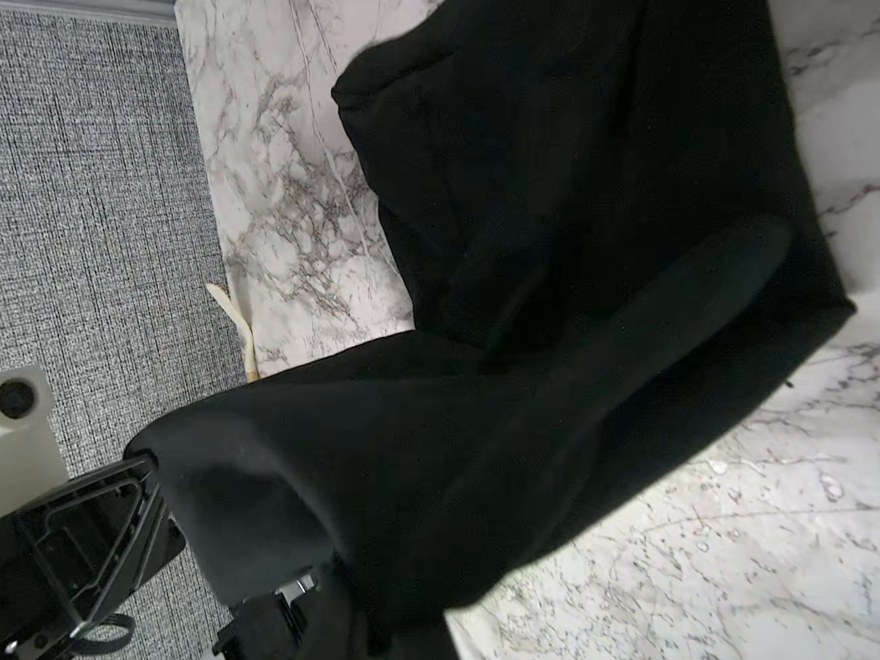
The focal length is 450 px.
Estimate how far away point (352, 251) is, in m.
0.398
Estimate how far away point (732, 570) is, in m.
0.204
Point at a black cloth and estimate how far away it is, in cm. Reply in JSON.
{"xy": [571, 126], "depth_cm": 19.9}
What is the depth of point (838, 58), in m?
0.145
